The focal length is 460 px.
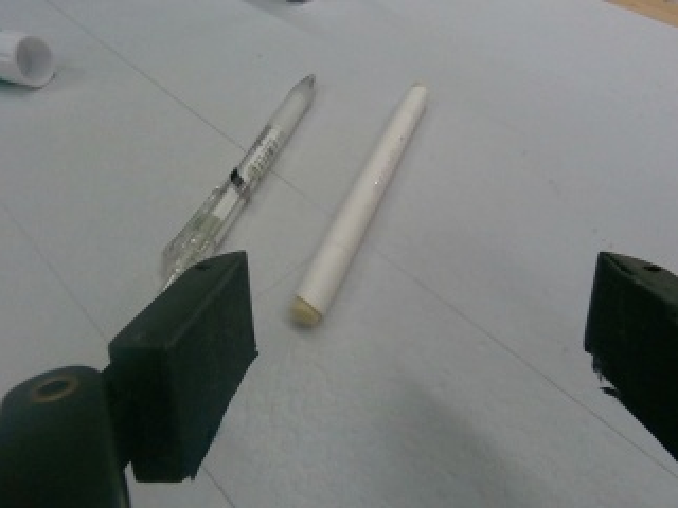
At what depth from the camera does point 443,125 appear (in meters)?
0.231

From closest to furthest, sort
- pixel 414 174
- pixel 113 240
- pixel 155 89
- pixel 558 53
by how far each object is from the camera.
1. pixel 113 240
2. pixel 414 174
3. pixel 155 89
4. pixel 558 53

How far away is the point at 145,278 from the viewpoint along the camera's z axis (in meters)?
0.176

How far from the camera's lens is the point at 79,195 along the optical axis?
203mm

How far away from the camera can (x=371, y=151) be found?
0.721ft

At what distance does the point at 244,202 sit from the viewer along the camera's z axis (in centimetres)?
19.6

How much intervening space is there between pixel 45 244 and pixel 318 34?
7.74 inches

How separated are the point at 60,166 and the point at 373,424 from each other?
0.587ft

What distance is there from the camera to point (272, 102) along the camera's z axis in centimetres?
24.5

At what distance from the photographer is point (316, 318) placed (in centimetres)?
15.5

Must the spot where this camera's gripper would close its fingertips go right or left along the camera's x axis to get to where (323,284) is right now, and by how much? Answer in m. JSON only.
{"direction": "left", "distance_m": 0.024}

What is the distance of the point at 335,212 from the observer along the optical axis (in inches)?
7.67

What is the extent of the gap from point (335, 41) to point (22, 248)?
0.662 ft

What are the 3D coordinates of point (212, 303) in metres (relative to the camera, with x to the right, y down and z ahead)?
(-0.021, 0.008, 0.080)

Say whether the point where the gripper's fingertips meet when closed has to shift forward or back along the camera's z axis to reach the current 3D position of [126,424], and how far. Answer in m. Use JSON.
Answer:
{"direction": "back", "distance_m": 0.043}

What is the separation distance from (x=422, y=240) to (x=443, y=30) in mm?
181

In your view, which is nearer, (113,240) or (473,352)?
(473,352)

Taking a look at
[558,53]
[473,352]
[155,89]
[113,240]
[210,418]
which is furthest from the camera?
[558,53]

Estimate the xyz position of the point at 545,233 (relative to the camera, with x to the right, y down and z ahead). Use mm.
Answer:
(86, -8, 186)

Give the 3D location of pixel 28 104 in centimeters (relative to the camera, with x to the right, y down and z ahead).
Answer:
(-15.5, -7.5, 24.4)

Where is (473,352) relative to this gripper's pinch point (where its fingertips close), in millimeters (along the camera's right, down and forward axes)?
(27, 27, 43)

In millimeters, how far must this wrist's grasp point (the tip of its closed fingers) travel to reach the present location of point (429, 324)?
55

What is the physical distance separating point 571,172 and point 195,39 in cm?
23.1

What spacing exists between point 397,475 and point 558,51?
0.271 metres

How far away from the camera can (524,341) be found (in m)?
0.156

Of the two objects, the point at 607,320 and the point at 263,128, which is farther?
the point at 263,128
